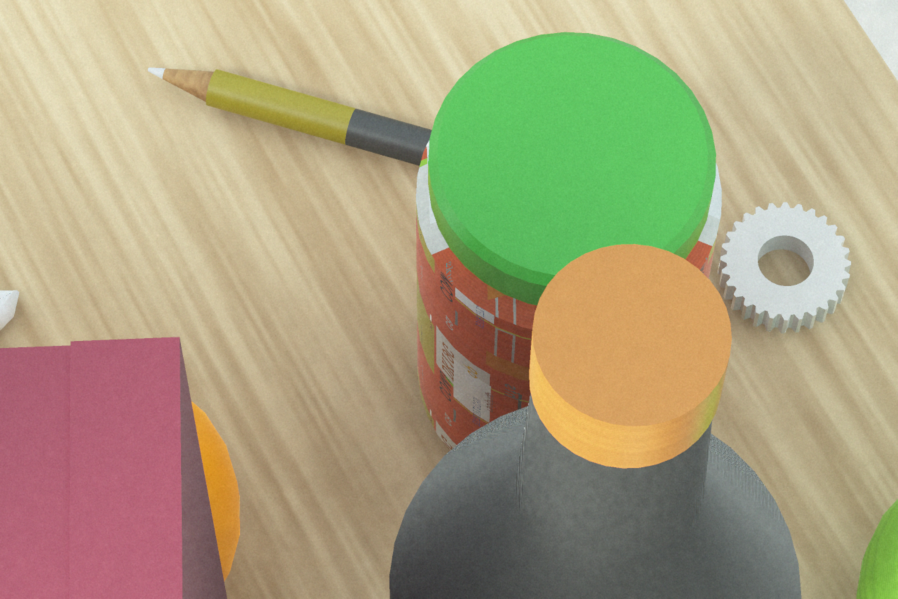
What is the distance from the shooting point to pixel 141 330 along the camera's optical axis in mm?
795

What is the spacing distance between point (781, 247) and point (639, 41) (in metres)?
0.07

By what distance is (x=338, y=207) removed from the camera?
31.90 inches

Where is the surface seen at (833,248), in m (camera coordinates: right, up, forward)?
(0.099, 0.013, 0.797)

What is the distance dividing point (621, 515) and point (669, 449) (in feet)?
0.09

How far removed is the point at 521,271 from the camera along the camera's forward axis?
666 mm

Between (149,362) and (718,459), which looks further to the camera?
(718,459)

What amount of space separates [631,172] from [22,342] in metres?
0.19

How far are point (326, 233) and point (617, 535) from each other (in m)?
0.32

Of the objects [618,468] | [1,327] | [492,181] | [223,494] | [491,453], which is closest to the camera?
[618,468]

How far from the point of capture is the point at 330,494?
2.550ft

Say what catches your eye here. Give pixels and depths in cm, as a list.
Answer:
- gear (798, 240): 79.9 cm
- jar (543, 200): 67.2 cm

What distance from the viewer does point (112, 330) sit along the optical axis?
795 millimetres

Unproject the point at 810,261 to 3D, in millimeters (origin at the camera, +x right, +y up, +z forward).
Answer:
(93, 10, 800)

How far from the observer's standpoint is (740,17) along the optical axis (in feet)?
2.74

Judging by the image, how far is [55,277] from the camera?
802 millimetres

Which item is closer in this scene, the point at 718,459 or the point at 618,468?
the point at 618,468

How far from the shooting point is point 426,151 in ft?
2.29
